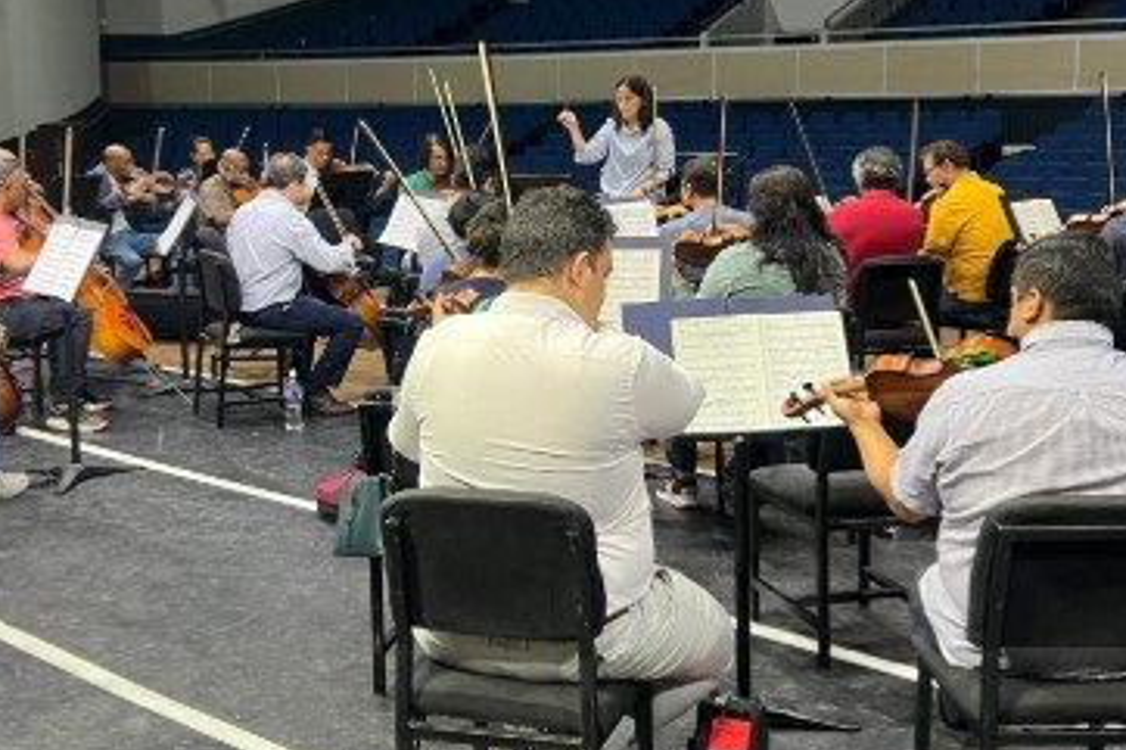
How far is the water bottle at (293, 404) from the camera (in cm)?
677.3
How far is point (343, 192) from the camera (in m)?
8.922
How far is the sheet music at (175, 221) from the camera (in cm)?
770.7
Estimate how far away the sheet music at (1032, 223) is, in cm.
711.7
